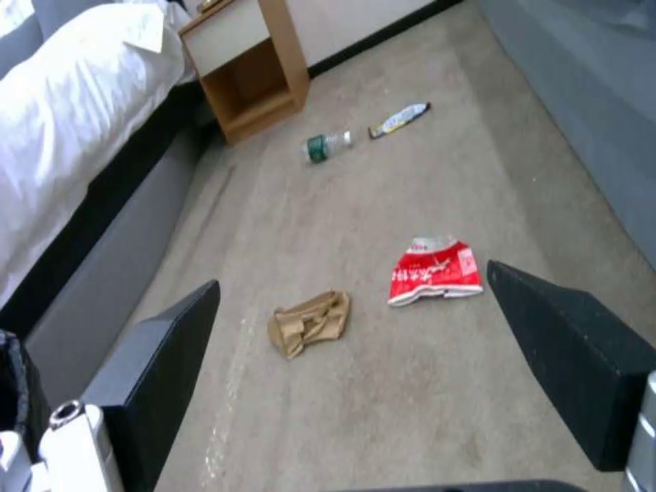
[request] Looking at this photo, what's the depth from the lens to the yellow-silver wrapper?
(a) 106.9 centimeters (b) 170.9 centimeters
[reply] (a)
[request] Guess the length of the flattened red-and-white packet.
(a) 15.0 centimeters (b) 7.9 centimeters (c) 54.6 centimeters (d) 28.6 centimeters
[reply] (a)
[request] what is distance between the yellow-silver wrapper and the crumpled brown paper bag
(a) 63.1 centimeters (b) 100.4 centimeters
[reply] (a)
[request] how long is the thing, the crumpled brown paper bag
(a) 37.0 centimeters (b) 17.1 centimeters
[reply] (b)
